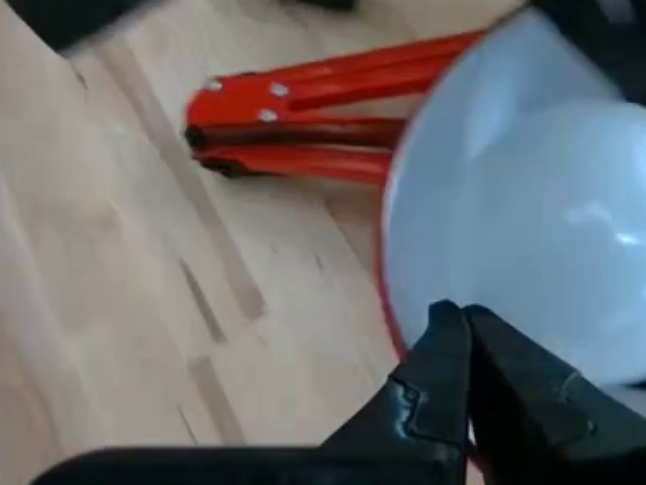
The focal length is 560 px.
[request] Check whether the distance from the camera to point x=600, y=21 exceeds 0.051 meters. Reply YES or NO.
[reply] YES.
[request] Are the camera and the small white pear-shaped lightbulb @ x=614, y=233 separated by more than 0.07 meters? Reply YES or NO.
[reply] YES.
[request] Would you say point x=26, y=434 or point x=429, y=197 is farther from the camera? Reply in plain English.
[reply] Point x=26, y=434 lies farther out.
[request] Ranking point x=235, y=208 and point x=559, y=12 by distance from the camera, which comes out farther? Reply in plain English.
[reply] point x=235, y=208
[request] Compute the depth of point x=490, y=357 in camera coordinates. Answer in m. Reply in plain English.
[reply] I'd say 0.080 meters.
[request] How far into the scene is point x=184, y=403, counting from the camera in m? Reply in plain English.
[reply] Looks like 0.240 meters.
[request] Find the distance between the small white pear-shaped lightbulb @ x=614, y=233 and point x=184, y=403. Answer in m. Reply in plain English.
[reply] roughly 0.184 meters
